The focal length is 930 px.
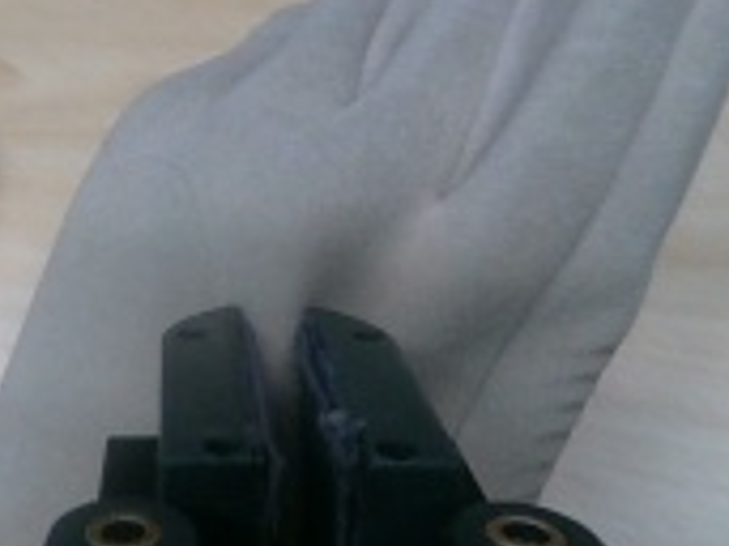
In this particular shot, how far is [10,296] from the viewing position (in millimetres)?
205

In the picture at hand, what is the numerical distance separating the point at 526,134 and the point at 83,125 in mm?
161

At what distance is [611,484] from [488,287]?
0.098 meters

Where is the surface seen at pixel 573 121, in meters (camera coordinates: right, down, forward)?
(0.021, -0.015, 0.104)

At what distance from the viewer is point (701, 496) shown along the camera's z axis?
0.186 metres

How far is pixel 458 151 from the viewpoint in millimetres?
105

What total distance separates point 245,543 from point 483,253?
0.043m

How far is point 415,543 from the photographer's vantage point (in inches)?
2.90

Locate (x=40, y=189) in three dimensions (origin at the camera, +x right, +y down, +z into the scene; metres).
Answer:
(-0.080, -0.021, 0.223)

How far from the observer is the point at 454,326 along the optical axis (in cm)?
10.3

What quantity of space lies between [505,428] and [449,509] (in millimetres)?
38

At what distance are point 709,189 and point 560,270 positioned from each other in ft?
0.442

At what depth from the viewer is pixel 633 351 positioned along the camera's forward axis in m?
0.203

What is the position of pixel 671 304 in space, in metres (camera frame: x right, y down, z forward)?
(0.062, 0.007, 0.210)

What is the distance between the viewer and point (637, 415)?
19.5cm

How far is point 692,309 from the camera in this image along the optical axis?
20.9cm

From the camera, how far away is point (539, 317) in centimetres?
10.6

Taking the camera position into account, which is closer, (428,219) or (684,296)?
(428,219)
